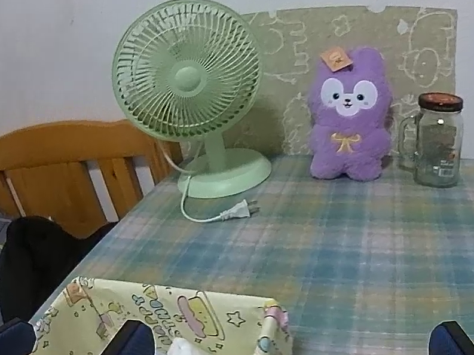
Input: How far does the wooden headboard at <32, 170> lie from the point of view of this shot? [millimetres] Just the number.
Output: 880
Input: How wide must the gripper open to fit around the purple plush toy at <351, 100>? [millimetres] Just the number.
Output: 122
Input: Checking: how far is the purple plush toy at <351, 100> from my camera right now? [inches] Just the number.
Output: 21.8
